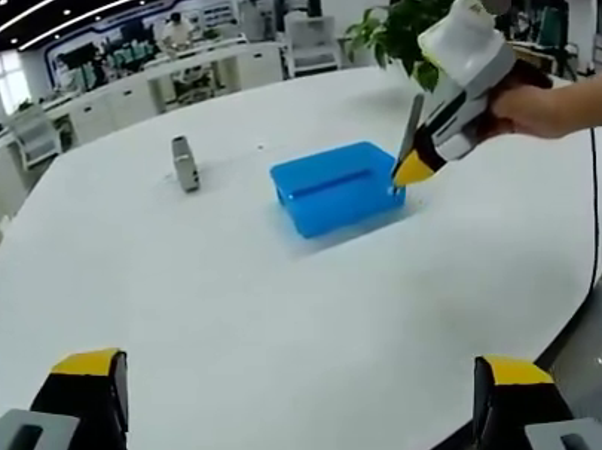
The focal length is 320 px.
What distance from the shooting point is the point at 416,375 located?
0.233m

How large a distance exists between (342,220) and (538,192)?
33.0 cm

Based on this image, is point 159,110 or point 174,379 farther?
point 159,110

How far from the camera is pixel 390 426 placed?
202 millimetres

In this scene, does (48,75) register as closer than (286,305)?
No

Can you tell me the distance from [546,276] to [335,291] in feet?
0.816

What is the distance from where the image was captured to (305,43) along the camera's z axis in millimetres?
2494

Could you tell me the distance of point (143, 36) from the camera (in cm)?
400.1

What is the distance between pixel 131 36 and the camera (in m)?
3.925

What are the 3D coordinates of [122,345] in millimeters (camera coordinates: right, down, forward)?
(-193, 134, 284)

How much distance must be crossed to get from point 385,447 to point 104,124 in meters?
2.776

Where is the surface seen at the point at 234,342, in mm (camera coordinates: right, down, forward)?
(-64, 114, 284)

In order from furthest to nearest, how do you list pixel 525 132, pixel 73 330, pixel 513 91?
pixel 73 330
pixel 525 132
pixel 513 91

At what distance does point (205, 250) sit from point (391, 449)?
0.315 meters

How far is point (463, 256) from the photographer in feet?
1.079

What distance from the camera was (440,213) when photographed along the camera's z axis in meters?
0.394

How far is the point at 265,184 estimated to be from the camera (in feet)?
1.654

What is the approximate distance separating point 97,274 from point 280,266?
269 mm

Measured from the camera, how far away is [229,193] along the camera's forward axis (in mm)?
499

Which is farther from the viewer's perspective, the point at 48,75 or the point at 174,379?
the point at 48,75

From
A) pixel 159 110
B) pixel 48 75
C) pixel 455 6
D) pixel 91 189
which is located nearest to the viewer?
pixel 455 6

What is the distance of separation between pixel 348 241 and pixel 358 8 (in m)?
3.202

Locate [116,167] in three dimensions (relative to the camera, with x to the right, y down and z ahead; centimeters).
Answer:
(-45.9, -13.7, 67.4)
